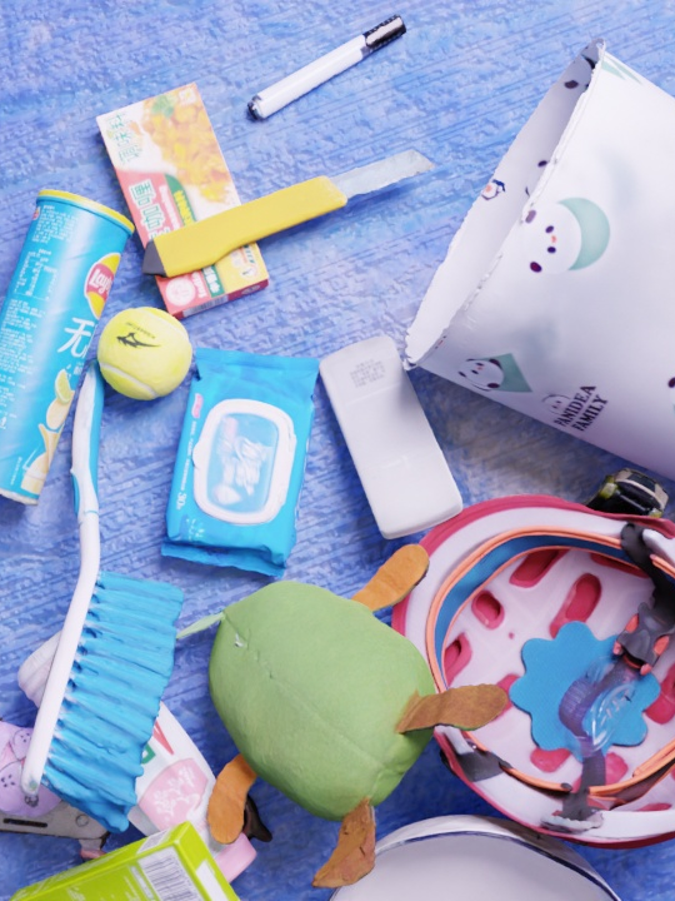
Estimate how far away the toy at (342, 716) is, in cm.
71.6
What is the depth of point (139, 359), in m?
0.771
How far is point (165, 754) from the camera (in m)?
0.739
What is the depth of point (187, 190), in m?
0.817
